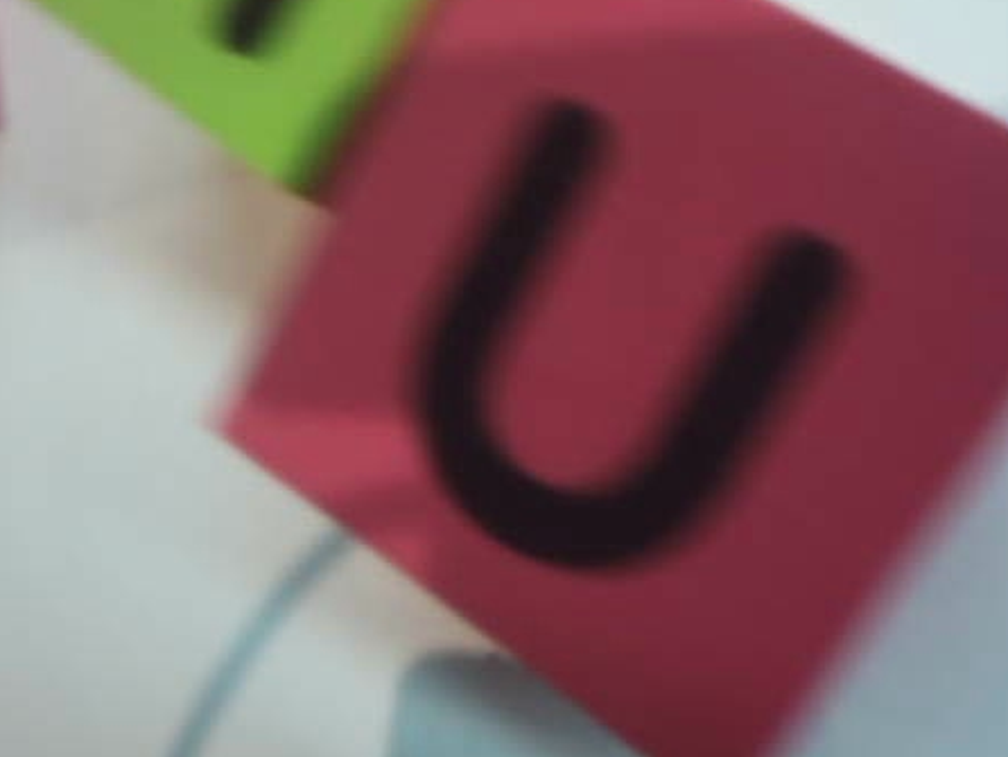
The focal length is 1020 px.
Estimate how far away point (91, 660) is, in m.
0.152
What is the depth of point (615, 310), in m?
0.075
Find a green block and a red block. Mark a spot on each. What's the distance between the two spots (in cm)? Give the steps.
Green block: at (261, 12), depth ≈ 8.9 cm
Red block: at (676, 294), depth ≈ 7.4 cm
Difference across the image ≈ 4.3 cm
Depth difference = 8.9 − 7.4 = 1.5 cm
Distance = √(difference across the image² + depth difference²) = √(4.3² + 1.5²) = 4.6 cm
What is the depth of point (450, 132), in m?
0.080
